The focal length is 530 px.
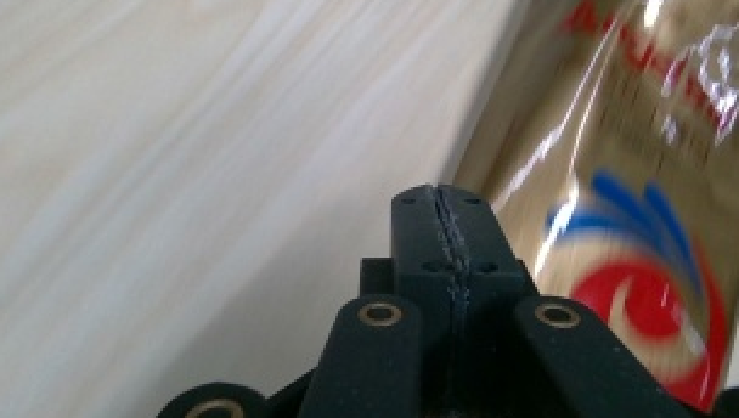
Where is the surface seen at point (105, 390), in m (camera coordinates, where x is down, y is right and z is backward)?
(0.044, -0.065, -0.132)

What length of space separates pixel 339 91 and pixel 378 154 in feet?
0.08

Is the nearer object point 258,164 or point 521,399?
point 521,399

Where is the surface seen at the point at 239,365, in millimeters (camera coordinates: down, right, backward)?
(40, -33, -137)

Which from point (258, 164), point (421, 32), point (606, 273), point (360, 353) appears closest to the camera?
point (360, 353)

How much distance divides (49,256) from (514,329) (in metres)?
0.12

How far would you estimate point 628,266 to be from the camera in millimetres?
129

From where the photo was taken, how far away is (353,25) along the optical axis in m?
0.18

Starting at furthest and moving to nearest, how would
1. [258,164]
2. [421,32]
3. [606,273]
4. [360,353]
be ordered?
[421,32] > [258,164] > [606,273] > [360,353]

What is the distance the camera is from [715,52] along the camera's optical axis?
0.511ft

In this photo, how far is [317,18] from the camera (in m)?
0.18

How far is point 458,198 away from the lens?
98 millimetres

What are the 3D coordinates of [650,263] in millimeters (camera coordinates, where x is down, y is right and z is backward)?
(14, 71, -130)

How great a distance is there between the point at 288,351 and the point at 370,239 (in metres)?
0.04

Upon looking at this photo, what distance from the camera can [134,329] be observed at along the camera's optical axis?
137mm

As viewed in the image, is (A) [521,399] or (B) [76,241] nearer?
(A) [521,399]

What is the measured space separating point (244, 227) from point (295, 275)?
0.066ft

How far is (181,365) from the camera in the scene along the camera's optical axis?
0.14 metres

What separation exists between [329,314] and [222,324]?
2.8 cm

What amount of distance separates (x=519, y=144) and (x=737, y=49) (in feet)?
0.28

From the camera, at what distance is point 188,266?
0.472 feet

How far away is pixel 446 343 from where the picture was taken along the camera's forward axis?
0.256 ft

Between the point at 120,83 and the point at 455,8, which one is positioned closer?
the point at 120,83
